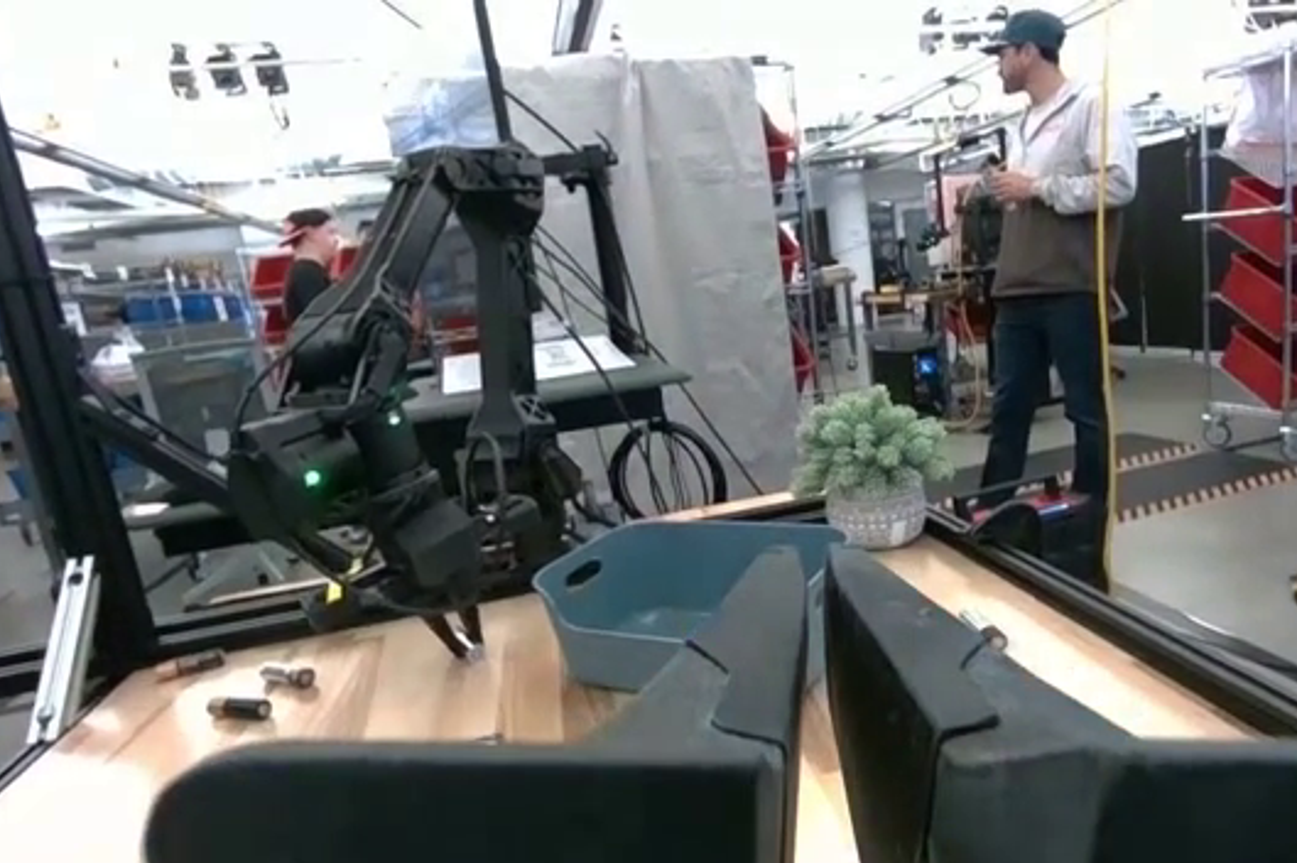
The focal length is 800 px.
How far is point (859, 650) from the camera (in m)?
0.080
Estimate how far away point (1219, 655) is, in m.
0.455
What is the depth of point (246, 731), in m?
0.551
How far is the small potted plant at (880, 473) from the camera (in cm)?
72.8
